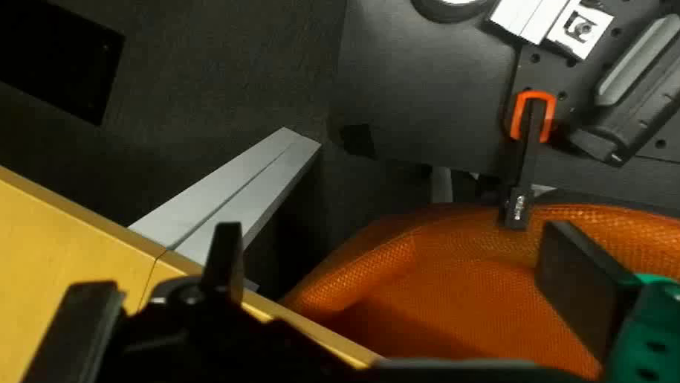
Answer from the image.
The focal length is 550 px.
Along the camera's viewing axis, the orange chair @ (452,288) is 0.849 metres out.
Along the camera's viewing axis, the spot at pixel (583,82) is 0.462 metres out.
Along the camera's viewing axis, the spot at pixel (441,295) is 0.854 metres out.
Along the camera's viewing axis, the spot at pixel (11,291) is 0.606 metres out.
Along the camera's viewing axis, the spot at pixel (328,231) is 1.417 metres out.
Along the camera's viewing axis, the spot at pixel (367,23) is 0.478 metres out.
